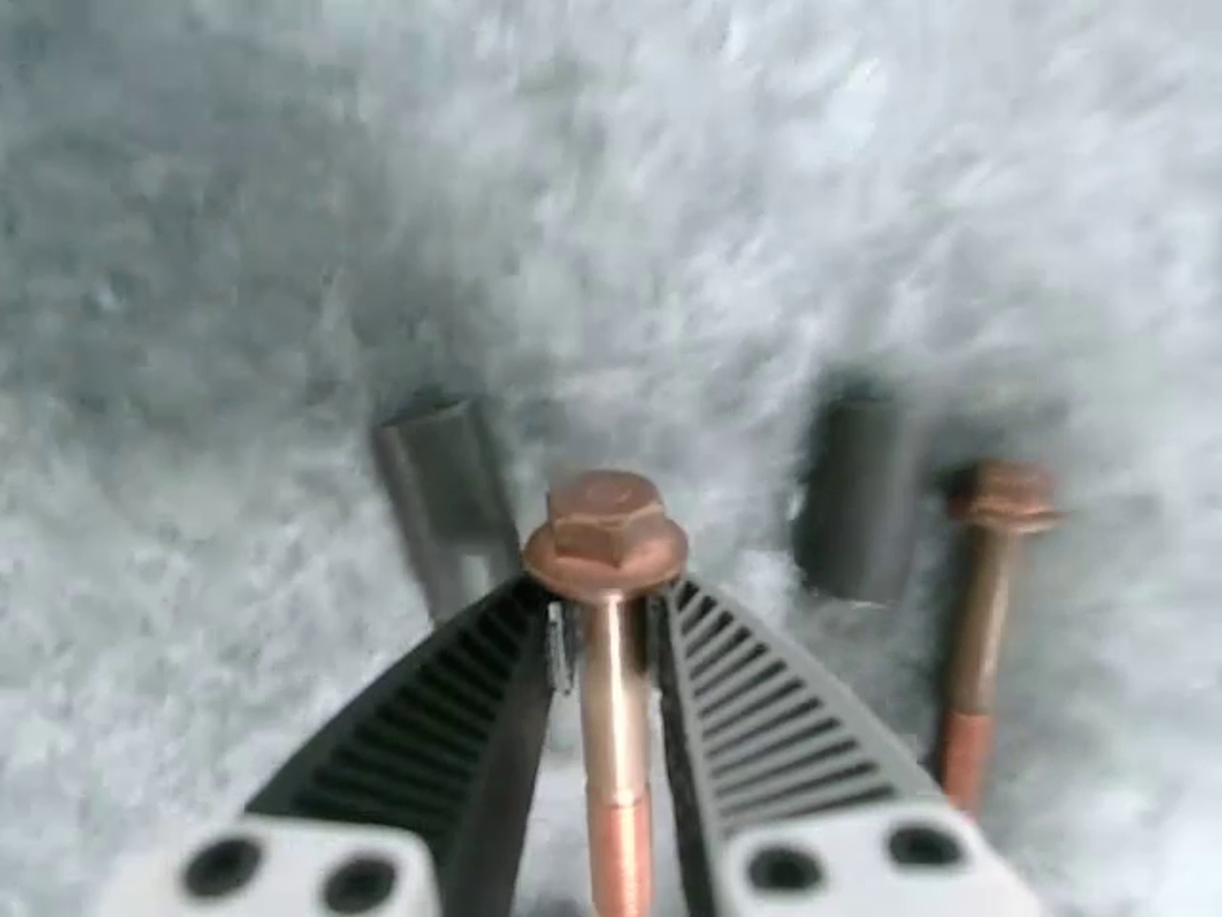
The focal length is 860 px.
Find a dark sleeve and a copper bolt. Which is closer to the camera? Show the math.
Dark sleeve: at (445, 491), depth ≈ 13.4 cm
Copper bolt: at (606, 535), depth ≈ 11.3 cm
Comparison: 11.3 < 13.4
Closer: copper bolt
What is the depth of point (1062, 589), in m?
0.17
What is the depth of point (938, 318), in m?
0.16
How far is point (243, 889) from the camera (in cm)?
7.2
